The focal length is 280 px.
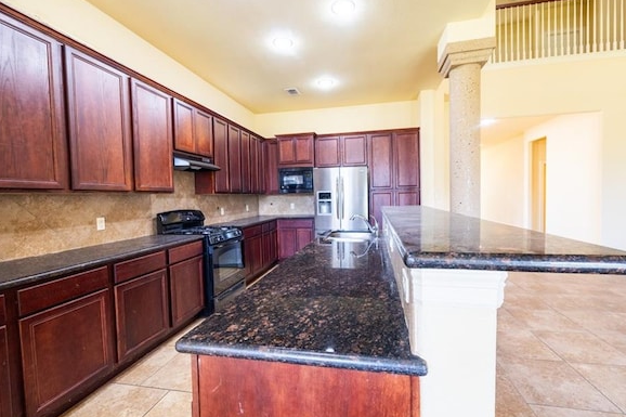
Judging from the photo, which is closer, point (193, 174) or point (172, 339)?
point (172, 339)

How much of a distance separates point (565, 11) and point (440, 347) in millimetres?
7618

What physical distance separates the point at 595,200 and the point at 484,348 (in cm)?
582

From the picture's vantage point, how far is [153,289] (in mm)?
2220

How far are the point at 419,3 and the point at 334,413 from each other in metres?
3.03

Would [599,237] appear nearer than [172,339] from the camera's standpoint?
No

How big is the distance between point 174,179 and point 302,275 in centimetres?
261

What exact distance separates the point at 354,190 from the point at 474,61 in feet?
7.88

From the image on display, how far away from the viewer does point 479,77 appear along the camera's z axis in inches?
108

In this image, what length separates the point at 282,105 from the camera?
5.05 metres

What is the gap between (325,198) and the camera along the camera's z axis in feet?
15.7

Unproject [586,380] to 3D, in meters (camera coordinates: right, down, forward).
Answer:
(1.78, 1.12, 1.72)

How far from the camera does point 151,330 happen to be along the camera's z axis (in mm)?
2208

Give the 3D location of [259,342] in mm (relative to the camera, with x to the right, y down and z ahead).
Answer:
(-135, 344, 711)

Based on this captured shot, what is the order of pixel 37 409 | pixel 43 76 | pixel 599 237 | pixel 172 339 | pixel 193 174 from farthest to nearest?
pixel 599 237
pixel 193 174
pixel 172 339
pixel 43 76
pixel 37 409

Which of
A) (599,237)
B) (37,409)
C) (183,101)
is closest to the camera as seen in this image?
(37,409)

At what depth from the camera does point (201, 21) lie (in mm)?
2662

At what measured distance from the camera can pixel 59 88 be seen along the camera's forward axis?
1848 millimetres

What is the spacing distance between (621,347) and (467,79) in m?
2.60

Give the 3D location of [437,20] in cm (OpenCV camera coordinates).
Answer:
(121, -183, 263)

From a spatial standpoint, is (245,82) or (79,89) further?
(245,82)

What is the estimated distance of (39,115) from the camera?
174cm

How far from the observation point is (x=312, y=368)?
26.2 inches
